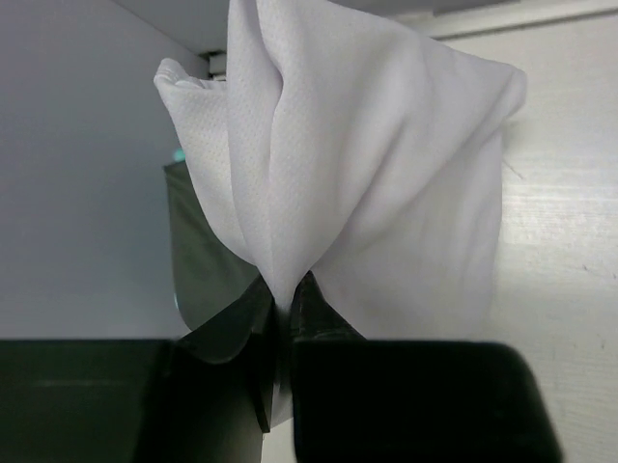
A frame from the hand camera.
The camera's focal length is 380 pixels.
In this picture, how far from the camera is the spot at pixel [578, 255] in m?
=> 0.294
Okay, the spot at pixel [546, 435] versus the spot at pixel [323, 125]: which one's closer to the camera?
=> spot at pixel [546, 435]
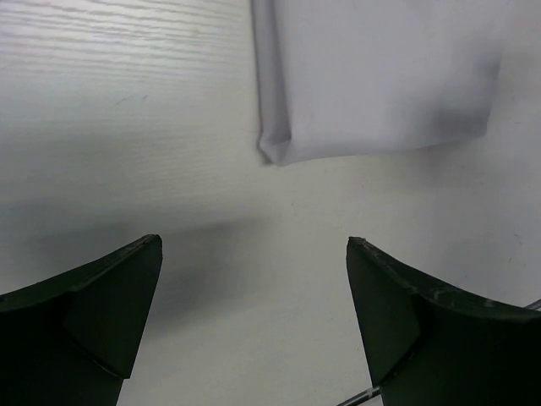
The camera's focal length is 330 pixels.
In this picture, how far from the camera is the spot at pixel [439, 60] in m?
=> 0.264
Okay, the spot at pixel [133, 327] versus the spot at pixel [218, 134]: which one's closer to the camera?
=> spot at pixel [133, 327]
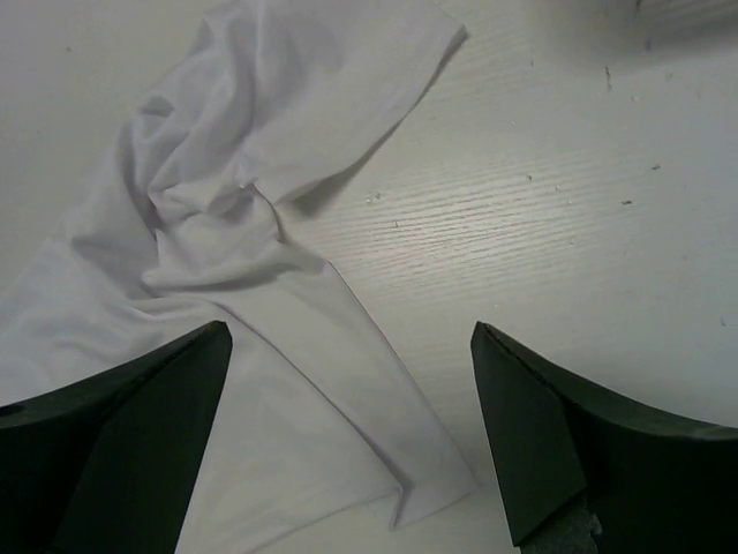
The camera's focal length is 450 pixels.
In this picture, how far from the camera is the spot at pixel [511, 146] in m?
=> 0.257
Okay, the spot at pixel [457, 158] versus the spot at pixel [697, 281]: which one's closer to the camera?
=> spot at pixel [697, 281]
